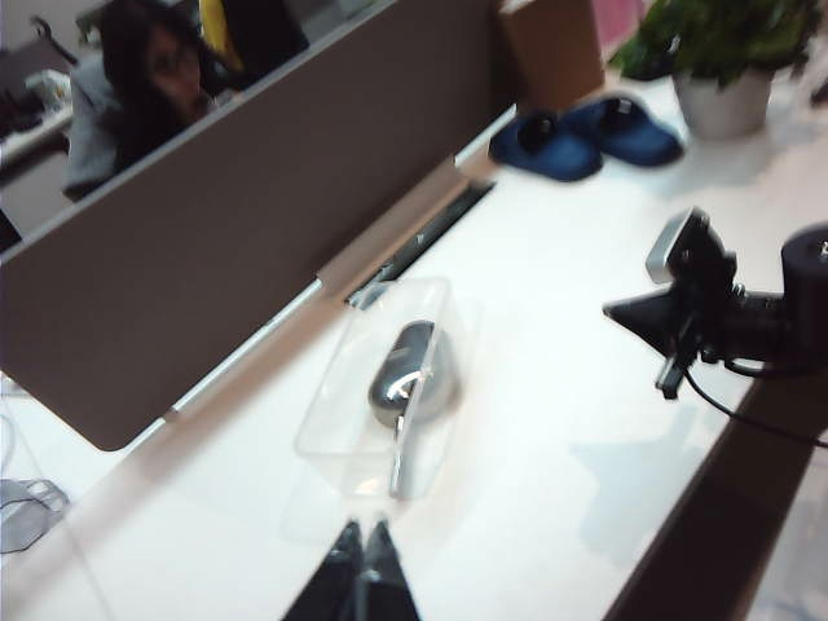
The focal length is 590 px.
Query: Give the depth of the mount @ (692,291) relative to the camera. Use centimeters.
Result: Close to 50.7 centimeters.
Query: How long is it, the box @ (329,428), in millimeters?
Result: 330 millimeters end to end.
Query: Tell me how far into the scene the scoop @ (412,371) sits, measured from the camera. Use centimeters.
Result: 75.5 centimeters.
